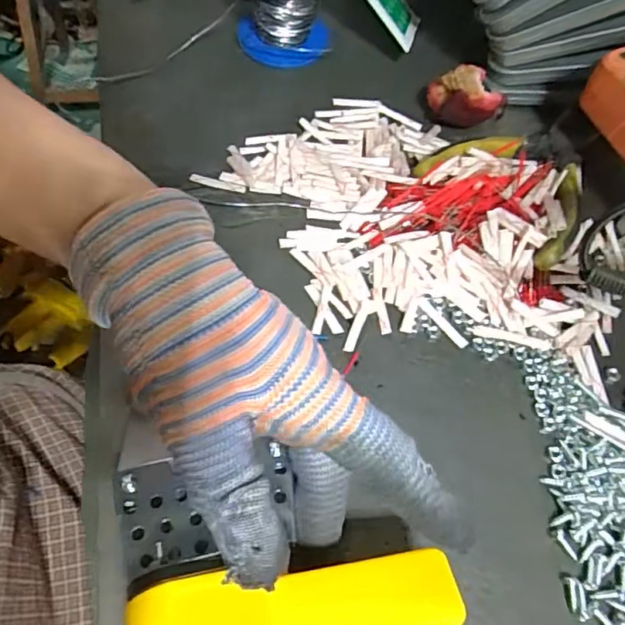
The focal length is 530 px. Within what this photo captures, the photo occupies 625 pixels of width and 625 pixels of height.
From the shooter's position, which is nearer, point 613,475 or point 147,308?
point 147,308

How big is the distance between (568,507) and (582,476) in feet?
0.054

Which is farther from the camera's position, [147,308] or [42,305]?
[42,305]

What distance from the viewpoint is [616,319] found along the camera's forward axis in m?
0.290

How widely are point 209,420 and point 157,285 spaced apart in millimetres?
44

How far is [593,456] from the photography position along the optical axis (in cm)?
25.0

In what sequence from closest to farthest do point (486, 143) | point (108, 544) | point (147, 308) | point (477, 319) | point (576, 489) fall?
point (147, 308) < point (108, 544) < point (576, 489) < point (477, 319) < point (486, 143)

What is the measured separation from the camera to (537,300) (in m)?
0.287

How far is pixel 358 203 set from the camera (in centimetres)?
30.7

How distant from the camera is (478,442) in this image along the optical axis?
256mm

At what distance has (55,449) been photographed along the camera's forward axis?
0.385m

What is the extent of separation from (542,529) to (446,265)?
136mm

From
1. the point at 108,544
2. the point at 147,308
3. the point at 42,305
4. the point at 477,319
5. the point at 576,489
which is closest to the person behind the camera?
the point at 147,308

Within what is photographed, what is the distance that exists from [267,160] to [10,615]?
0.936ft

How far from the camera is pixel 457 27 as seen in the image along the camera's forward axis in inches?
17.59

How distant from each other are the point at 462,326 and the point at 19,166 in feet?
0.695

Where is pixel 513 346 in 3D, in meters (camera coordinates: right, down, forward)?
(0.104, 0.018, 0.277)

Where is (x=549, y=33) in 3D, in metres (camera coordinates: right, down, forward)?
(0.145, -0.171, 0.326)

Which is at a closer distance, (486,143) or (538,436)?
(538,436)

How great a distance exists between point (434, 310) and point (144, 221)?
16.7 centimetres

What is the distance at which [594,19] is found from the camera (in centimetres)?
31.6

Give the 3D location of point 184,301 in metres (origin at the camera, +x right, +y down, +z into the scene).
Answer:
(-0.039, -0.003, 0.163)

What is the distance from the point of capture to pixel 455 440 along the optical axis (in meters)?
0.257
